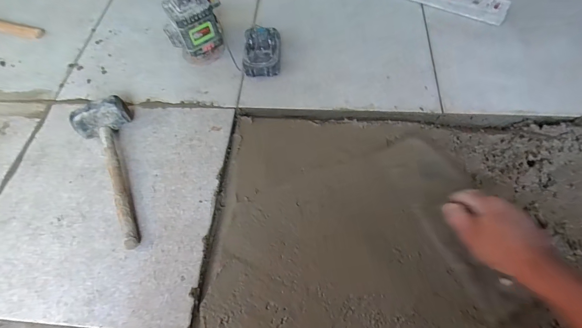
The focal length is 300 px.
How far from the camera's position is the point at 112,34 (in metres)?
0.739

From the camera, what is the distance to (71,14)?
31.02 inches

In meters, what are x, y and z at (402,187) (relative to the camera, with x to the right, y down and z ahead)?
(0.190, 0.040, 0.503)

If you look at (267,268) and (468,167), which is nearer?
(267,268)

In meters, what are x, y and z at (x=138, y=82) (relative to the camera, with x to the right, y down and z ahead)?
(-0.335, -0.179, 0.651)

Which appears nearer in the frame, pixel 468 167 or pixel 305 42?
pixel 468 167

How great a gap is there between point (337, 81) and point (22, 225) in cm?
63.4

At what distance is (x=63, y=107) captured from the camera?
62.7 cm

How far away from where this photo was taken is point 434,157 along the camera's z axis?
512 millimetres

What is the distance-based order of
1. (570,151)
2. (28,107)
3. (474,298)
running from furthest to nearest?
(28,107)
(570,151)
(474,298)

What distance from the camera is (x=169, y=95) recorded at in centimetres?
63.0

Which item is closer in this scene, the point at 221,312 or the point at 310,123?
the point at 221,312

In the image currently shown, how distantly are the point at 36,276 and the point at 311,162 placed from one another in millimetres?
476

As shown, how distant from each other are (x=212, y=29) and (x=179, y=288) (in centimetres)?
50.0

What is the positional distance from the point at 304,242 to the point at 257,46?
0.408 metres

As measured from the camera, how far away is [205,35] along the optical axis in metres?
0.622

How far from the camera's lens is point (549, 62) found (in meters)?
0.622

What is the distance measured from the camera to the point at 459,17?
68.5 centimetres

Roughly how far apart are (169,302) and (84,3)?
2.749 ft

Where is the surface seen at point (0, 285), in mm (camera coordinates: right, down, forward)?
(-454, 191, 463)

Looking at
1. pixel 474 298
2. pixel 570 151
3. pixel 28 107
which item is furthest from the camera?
pixel 28 107

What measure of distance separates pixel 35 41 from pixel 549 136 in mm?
1151

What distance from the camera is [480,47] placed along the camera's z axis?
0.645m
